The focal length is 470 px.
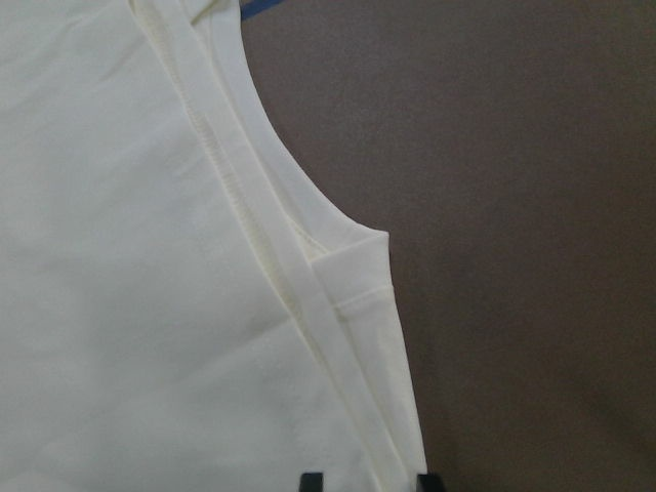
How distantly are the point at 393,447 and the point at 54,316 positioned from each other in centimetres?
14.9

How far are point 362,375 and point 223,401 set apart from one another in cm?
5.2

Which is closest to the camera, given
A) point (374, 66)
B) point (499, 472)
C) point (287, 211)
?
point (499, 472)

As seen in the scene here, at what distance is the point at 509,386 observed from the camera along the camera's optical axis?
166 millimetres

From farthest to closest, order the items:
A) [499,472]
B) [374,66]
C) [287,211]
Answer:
[374,66]
[287,211]
[499,472]

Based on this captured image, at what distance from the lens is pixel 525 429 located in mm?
161

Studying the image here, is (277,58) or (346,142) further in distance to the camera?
(277,58)

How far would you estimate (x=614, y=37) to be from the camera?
214 millimetres

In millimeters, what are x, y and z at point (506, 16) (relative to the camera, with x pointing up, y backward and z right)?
(109, -227, 85)

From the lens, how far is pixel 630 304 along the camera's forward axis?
17.1 cm

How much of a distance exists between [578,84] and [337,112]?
10.7 cm

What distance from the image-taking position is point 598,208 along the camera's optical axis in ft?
0.609

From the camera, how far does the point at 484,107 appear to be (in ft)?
0.691

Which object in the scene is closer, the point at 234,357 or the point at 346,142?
the point at 234,357

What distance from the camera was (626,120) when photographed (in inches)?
7.78

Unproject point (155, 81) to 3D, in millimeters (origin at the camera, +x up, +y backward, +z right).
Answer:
(82, -239, -88)

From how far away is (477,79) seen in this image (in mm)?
217

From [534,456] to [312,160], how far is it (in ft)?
0.473

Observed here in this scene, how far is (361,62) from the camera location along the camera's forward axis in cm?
23.0

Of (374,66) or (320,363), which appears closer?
(320,363)

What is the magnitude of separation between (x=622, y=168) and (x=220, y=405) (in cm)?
18.3

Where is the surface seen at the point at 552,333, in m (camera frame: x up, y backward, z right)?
(-0.032, -0.171, 0.081)

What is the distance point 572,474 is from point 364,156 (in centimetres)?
14.2
